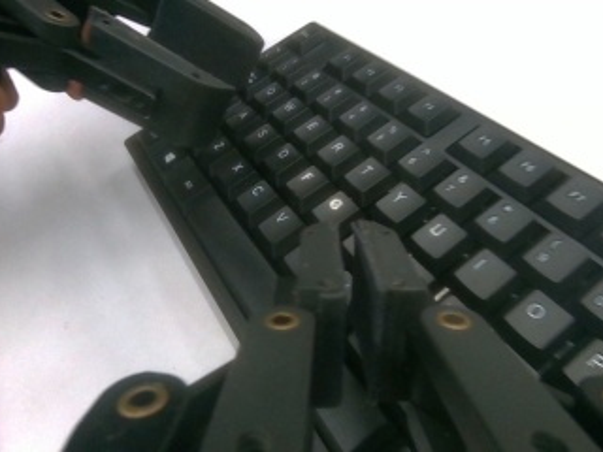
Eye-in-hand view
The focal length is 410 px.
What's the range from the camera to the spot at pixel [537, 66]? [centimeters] approx. 20.1 centimeters
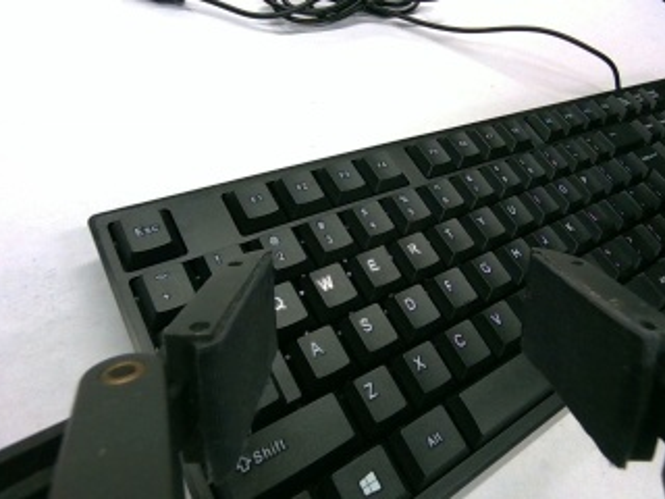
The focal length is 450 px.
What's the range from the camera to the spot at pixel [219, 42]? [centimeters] approx. 24.7 centimeters
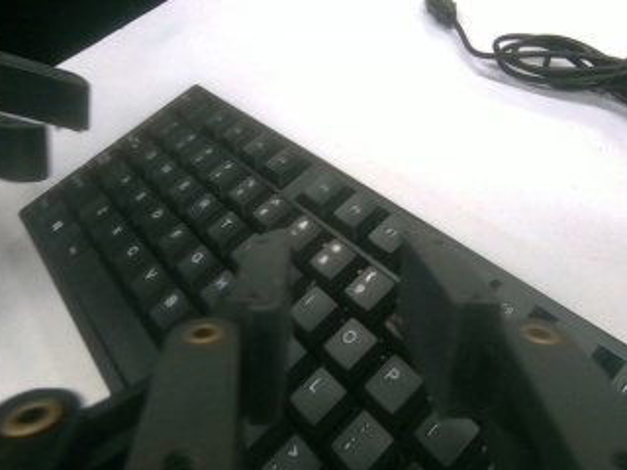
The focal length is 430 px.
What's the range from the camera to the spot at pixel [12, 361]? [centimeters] approx. 19.0 centimeters
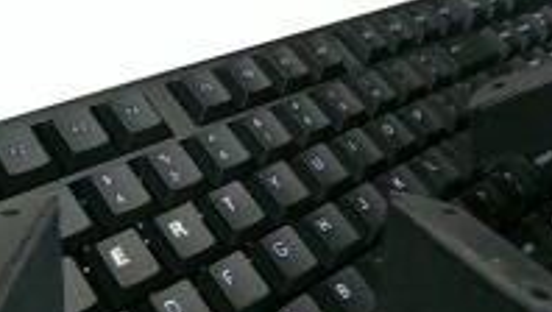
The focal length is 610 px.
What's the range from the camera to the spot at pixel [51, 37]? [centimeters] approx. 21.8 centimeters
